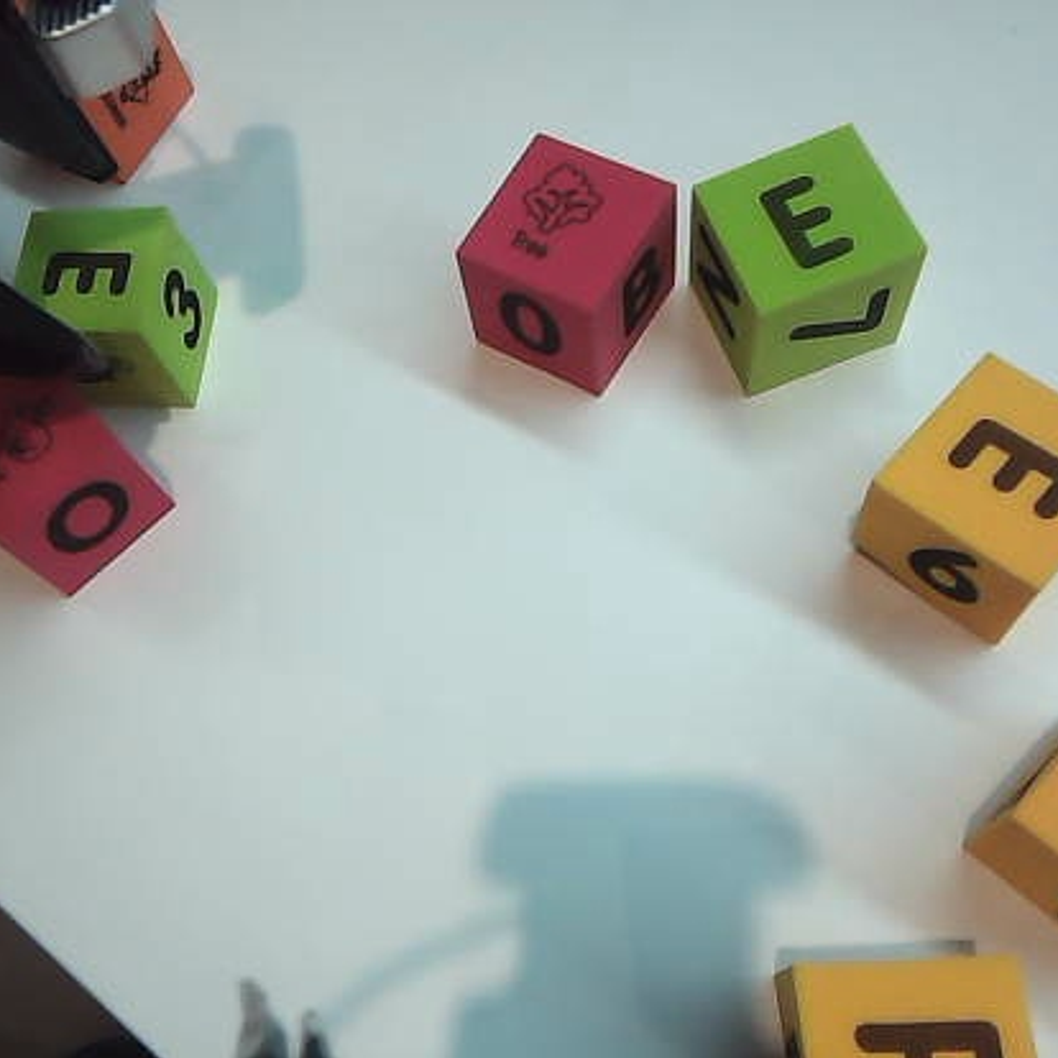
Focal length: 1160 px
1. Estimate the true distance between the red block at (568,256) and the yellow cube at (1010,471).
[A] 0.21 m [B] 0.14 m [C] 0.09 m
B
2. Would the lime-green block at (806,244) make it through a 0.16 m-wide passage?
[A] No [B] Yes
B
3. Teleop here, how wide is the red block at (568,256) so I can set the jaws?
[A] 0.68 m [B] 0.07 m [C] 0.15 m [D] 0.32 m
B
